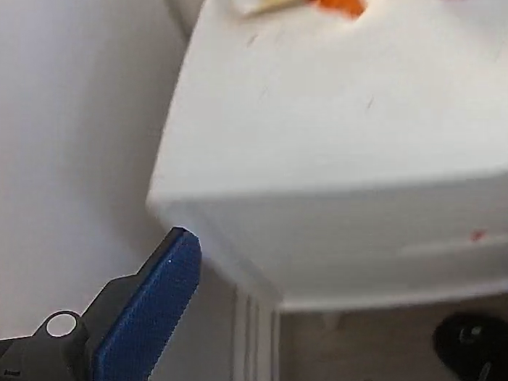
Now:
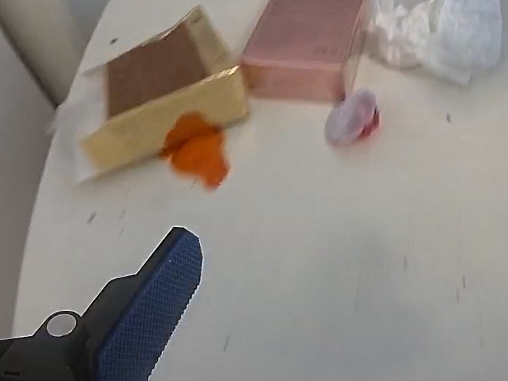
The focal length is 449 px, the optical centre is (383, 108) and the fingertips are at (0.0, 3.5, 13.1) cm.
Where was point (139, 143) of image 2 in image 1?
out of view
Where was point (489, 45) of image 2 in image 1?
out of view
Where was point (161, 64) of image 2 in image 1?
out of view
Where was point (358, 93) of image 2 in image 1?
out of view
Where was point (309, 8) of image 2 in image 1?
out of view
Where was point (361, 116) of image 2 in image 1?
out of view
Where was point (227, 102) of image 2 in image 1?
out of view
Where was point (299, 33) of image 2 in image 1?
out of view
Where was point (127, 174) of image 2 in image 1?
[282, 12]
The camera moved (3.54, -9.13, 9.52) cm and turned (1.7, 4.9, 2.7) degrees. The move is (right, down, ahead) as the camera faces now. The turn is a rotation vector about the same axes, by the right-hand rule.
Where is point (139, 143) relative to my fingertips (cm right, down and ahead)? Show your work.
In image 1: out of view, so can't triangulate
Depth by eye ≈ 20.4 cm
Right of the camera ≈ -12.4 cm
Down from the camera ≈ 1.8 cm
From the fingertips = (right, down, depth) − fingertips = (-12.4, 1.8, 20.4) − (0.0, 3.5, 13.1) = (-12.4, -1.7, 7.3) cm
Would closing now pinch that exact spot? no
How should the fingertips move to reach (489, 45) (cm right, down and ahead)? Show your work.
In image 1: out of view, so can't triangulate
Depth by eye ≈ 25.0 cm
Right of the camera = (x − centre x) × depth / focal length = (489 − 383) × 25.0 / 449 = 5.9 cm
Down from the camera = (y − centre y) × depth / focal length = (45 − 108) × 25.0 / 449 = -3.5 cm
From the fingertips = (right, down, depth) − fingertips = (5.9, -3.5, 25.0) − (0.0, 3.5, 13.1) = (5.9, -7.0, 11.9) cm
Would closing now pinch that exact spot? no
